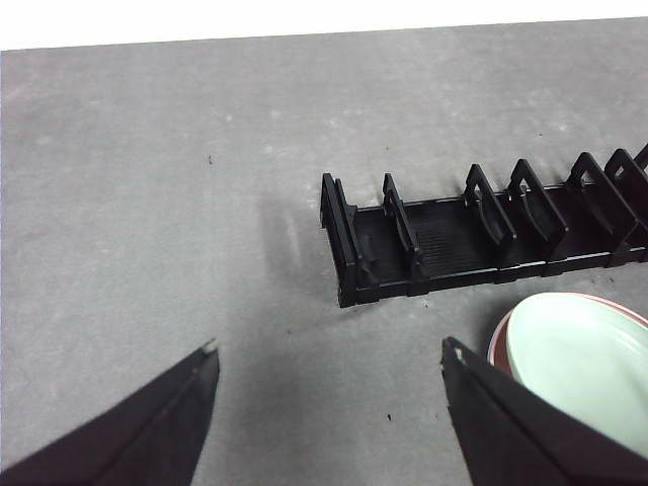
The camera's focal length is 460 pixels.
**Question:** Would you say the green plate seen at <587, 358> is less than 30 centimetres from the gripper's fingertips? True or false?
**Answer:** False.

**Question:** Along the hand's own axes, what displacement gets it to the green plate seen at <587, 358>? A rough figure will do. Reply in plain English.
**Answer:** The TCP reaches the green plate seen at <587, 358> after a tool-frame translation of 25 centimetres to the right, 19 centimetres down and 27 centimetres forward.

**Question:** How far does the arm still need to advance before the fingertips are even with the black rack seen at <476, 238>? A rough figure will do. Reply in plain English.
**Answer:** The fingertips would draw even with the black rack seen at <476, 238> after a forward move of 39 centimetres.

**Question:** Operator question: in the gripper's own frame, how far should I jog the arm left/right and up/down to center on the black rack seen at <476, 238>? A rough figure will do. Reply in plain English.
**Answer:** The sideways and vertical offset from the gripper's axis to the black rack seen at <476, 238> is 16 centimetres to the right and 11 centimetres down.

